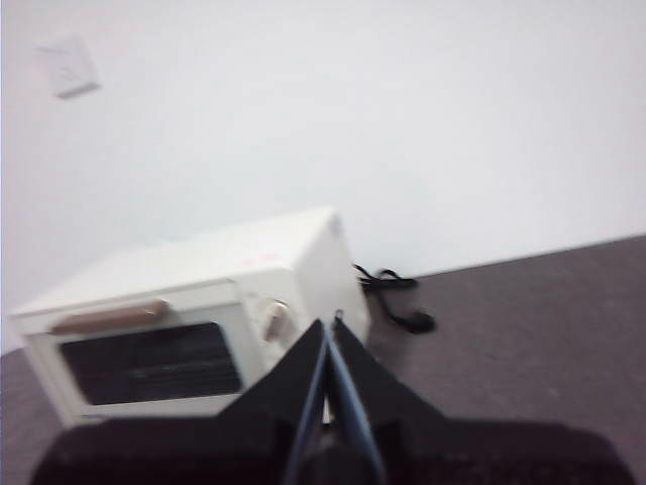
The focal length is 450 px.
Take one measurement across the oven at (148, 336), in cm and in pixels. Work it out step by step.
Real size ≈ 41.5 cm
Opposite edges: (31, 364), (360, 287)
Size in pixels = √((360 − 31)² + (364 − 287)²) = 338 px
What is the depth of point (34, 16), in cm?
78.6
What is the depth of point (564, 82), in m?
0.70
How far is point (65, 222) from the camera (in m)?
0.92
